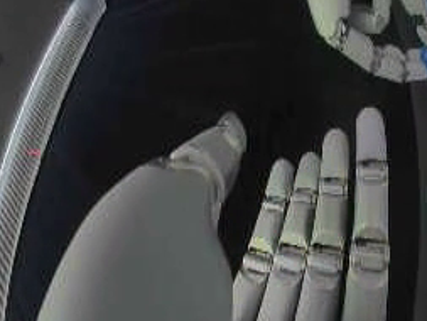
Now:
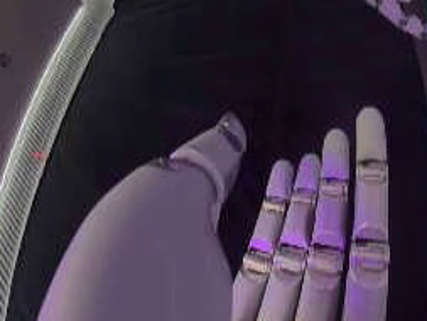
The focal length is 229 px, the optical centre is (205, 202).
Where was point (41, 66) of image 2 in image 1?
[34, 64]
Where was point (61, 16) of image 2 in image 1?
[53, 13]
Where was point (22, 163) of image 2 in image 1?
[18, 161]
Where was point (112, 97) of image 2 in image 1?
[106, 93]
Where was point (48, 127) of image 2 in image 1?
[42, 125]
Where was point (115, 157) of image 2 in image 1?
[110, 153]
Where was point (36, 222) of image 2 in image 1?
[33, 220]
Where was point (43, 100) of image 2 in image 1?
[37, 98]
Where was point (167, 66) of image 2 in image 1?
[161, 61]
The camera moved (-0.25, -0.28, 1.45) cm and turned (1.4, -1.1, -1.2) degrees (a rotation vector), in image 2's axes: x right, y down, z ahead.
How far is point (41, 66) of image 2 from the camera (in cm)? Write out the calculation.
Same point in image 1: (34, 64)
Lens distortion: too large to triangulate
Depth by eye ≈ 127.8 cm
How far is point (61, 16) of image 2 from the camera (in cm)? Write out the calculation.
Same point in image 1: (53, 13)
Lens distortion: too large to triangulate
Depth by eye ≈ 130.1 cm
